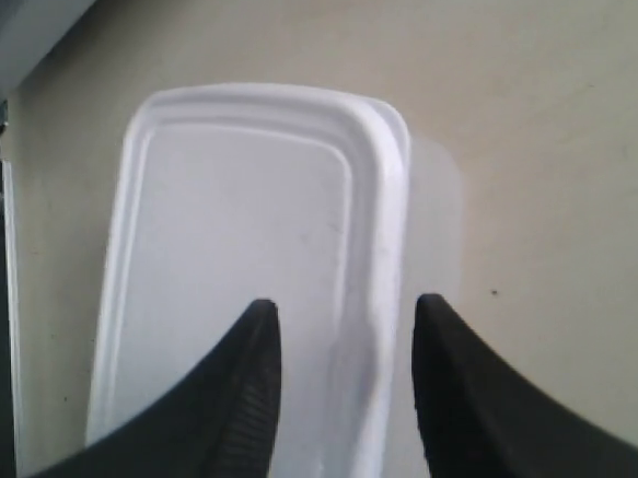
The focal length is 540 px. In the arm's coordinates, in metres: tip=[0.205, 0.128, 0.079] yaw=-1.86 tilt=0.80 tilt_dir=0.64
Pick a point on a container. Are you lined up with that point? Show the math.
Container: pixel (234, 249)
Where the gripper would land, going straight down: (499, 310)
Gap right in the picture ≈ -0.066 m
Gap up in the picture ≈ 0.019 m
Picture right, in the arm's axes = (cos(yaw), sin(yaw)) = (cos(-1.86), sin(-1.86)) = (-0.285, -0.958)
Picture up, in the arm's axes = (-sin(yaw), cos(yaw)) = (0.958, -0.285)
Move = gap right × picture right + gap up × picture up = -0.066 × (-0.285, -0.958) + 0.019 × (0.958, -0.285) = (0.037, 0.058) m
Goal = tip + move = (0.205, 0.128) + (0.037, 0.058) = (0.242, 0.186) m
Length of the move = √(0.037² + 0.058²) = 0.069 m
Lined up (within 0.02 m)? 0.069 ≥ 0.02, so no
